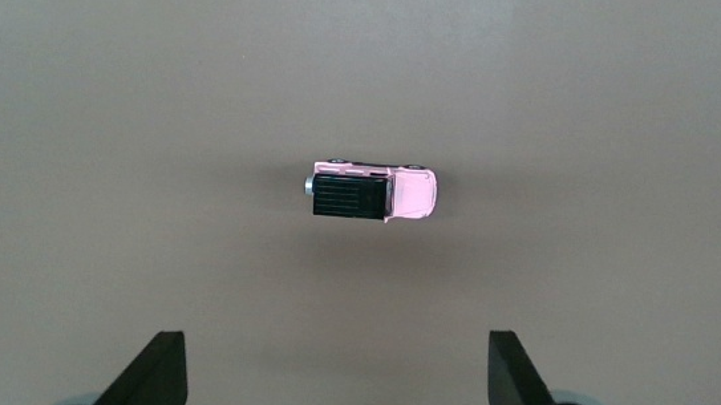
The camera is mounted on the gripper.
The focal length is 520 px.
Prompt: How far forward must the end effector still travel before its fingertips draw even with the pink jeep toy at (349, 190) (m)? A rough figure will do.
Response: 0.33 m

